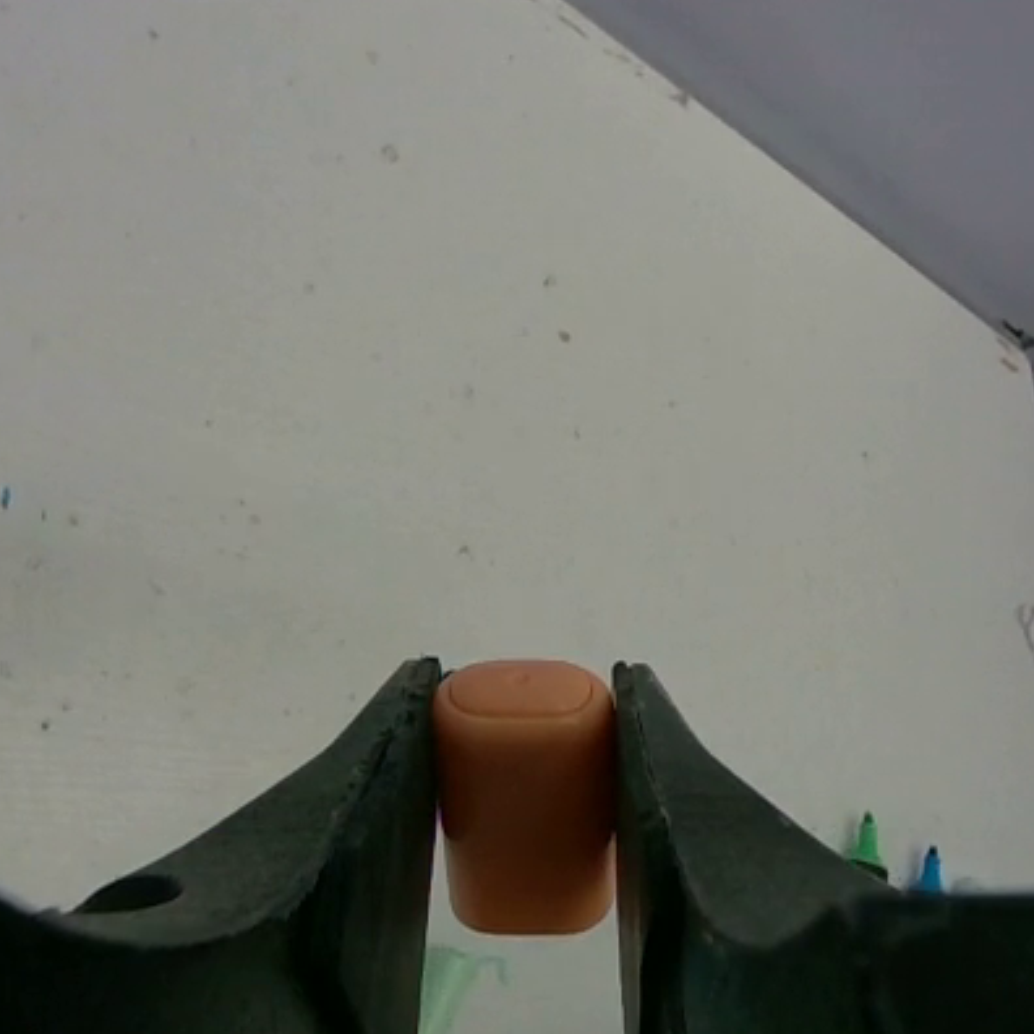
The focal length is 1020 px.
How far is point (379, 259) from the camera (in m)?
0.40
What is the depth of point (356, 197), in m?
0.40
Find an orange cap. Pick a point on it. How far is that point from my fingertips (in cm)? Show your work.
Where the fingertips would meet: pixel (545, 680), depth ≈ 14.8 cm
Orange cap: pixel (523, 727), depth ≈ 12.2 cm
Forward = object depth - fingertip depth = 12.2 - 14.8 = -2.6 cm
Right of the fingertips ≈ -0.1 cm
Down from the fingertips ≈ 0.1 cm
Distance = sqrt(forward^2 + right^2 + down^2) = sqrt((-2.6)^2 + (-0.1)^2 + 0.1^2) = 2.6 cm
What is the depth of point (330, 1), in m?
0.42
